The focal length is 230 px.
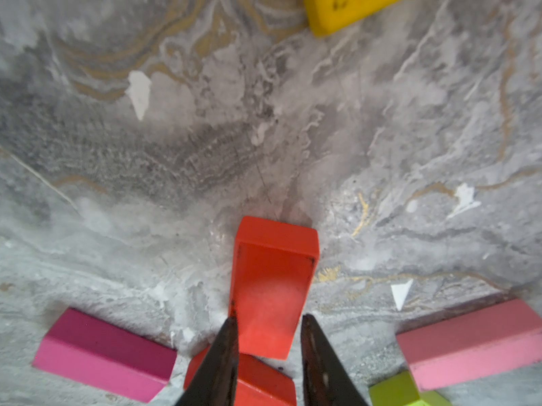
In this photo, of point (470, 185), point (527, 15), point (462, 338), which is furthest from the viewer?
point (462, 338)

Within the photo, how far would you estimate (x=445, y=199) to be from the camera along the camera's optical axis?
8.6cm

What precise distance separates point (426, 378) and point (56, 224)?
0.596ft

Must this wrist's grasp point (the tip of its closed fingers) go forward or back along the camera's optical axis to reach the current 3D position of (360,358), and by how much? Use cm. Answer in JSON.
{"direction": "forward", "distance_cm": 3.8}

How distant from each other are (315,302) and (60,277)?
0.118 meters

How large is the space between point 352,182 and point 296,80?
0.038 metres

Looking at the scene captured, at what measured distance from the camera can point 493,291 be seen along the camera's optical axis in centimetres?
10.9

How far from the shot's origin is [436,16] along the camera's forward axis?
0.198 ft

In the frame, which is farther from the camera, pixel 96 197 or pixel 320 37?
pixel 96 197

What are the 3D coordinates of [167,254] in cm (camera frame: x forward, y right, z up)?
(9.7, -4.4, -2.0)

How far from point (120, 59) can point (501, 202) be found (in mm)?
139

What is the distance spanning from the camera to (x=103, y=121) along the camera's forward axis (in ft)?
0.238

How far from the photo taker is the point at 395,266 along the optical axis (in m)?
0.101

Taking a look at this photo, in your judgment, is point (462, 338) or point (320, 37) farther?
point (462, 338)

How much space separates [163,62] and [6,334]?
0.163m

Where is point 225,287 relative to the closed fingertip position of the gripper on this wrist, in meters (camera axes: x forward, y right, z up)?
(0.011, -0.022, 0.013)

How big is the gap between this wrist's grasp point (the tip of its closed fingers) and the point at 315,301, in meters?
0.026

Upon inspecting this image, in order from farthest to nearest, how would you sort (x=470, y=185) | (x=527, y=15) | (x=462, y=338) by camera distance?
(x=462, y=338) → (x=470, y=185) → (x=527, y=15)

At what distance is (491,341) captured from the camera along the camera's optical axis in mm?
104

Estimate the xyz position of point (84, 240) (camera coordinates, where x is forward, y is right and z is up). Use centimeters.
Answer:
(9.4, -7.7, -1.4)

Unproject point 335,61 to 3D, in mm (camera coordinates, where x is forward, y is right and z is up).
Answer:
(65, 19, 38)

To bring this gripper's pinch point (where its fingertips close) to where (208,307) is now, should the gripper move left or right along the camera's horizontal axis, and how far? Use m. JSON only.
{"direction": "left", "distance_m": 0.032}

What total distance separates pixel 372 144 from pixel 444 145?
25mm

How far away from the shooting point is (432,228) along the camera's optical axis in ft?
0.300

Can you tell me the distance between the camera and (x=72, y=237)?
93 mm

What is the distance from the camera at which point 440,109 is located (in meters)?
0.071
